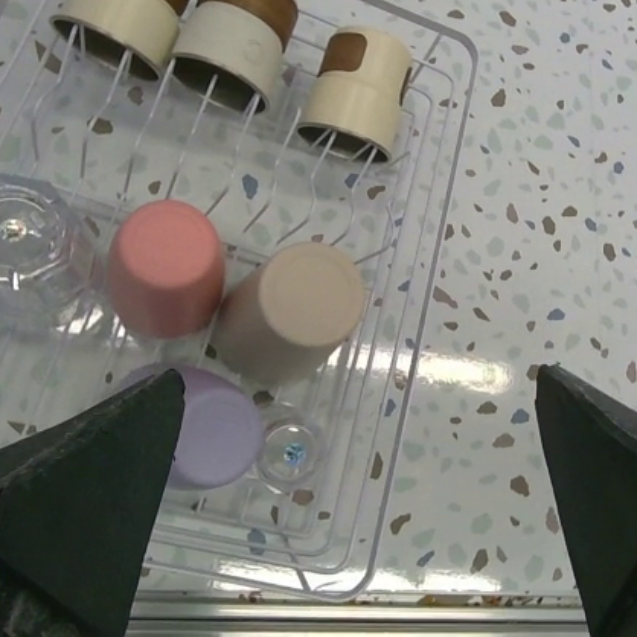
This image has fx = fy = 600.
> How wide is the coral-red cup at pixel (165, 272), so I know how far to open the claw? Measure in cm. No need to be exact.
Approximately 6 centimetres.
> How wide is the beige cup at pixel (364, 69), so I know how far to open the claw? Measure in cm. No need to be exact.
Close to 6 centimetres.
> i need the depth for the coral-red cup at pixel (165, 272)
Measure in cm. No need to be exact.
It's about 32 centimetres away.
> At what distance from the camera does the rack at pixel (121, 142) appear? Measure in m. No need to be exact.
The rack at pixel (121, 142) sits about 0.46 metres away.
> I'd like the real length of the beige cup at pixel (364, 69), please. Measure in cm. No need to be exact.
Estimated 10 centimetres.
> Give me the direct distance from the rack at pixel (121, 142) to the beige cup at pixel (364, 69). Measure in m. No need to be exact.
0.20 metres or so.
